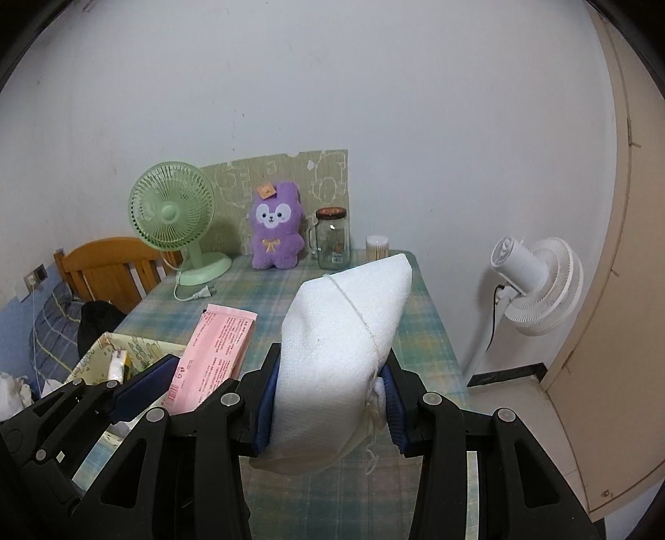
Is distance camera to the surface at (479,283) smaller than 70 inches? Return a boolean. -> true
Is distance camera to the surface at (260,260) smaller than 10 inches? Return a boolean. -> false
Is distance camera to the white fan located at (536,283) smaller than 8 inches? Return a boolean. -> false
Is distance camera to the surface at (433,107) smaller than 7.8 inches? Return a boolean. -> false
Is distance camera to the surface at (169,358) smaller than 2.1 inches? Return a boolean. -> false
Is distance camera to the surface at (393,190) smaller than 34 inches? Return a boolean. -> true
